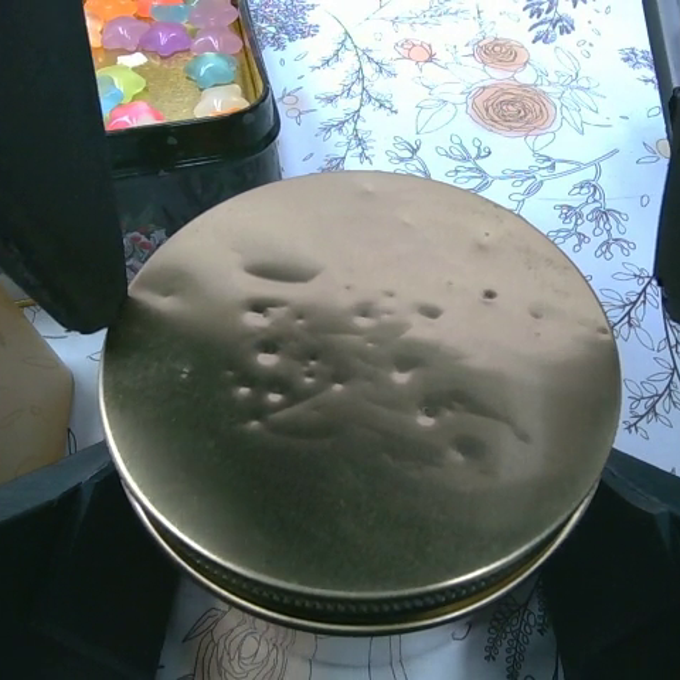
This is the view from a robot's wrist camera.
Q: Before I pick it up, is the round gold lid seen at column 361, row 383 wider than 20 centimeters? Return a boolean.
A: false
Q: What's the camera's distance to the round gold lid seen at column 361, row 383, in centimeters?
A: Maybe 8.3 centimeters.
